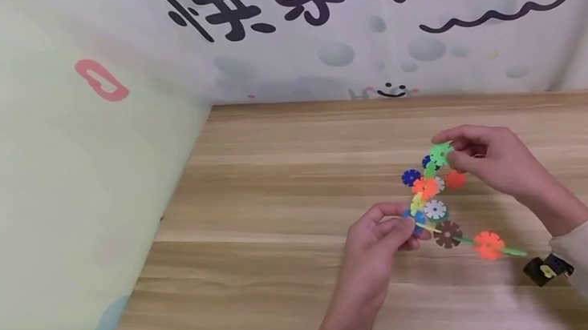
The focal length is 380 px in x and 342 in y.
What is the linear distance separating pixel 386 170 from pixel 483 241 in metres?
0.25

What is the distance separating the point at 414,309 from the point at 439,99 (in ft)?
1.31

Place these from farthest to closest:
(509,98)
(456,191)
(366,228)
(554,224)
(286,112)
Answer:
(286,112), (509,98), (456,191), (366,228), (554,224)

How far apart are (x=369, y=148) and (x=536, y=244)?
0.31 m

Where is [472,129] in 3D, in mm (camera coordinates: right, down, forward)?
(208, -44, 420)

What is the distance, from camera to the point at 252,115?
2.598 ft

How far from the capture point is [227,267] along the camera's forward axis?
62.7 cm

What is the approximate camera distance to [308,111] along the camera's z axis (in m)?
0.75

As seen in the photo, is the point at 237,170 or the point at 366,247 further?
the point at 237,170

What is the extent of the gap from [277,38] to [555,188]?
1.456ft

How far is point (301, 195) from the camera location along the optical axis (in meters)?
0.65

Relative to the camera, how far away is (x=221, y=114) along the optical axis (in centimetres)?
81.7

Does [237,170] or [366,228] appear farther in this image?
[237,170]

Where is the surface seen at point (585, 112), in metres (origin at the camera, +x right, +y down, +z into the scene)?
(0.508, -0.095, 0.579)

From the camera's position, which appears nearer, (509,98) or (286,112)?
(509,98)

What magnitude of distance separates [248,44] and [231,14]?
0.236 ft

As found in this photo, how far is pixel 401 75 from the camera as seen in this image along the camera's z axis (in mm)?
640

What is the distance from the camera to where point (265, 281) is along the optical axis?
0.59 metres

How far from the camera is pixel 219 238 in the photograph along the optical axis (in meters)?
0.66

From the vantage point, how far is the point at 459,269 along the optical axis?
51.3 centimetres

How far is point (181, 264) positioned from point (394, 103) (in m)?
0.45

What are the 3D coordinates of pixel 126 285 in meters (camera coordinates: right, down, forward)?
(-0.233, 0.187, 0.656)

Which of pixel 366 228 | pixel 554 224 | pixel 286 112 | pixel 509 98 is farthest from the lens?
pixel 286 112
